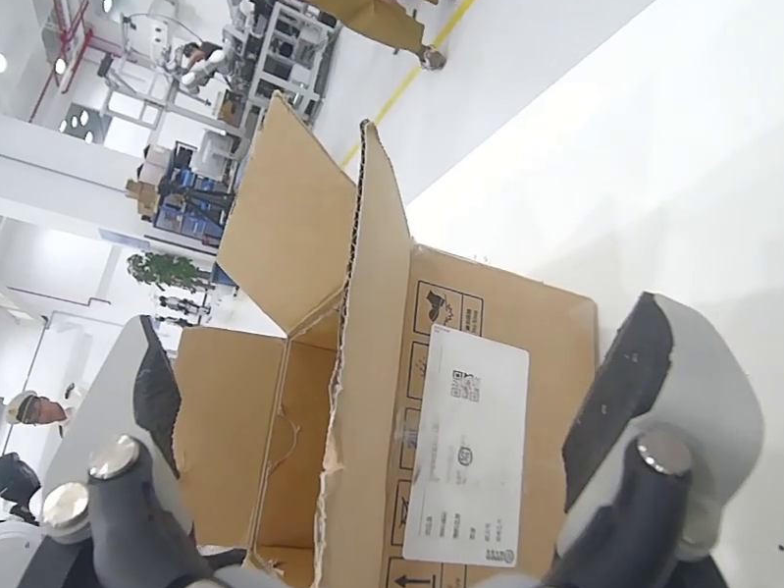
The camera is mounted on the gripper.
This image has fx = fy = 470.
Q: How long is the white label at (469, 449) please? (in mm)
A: 125 mm
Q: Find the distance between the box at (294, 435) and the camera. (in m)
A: 0.523 m
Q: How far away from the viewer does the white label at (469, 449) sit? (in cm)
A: 26.6 cm
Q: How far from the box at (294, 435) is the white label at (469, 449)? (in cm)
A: 30.4 cm
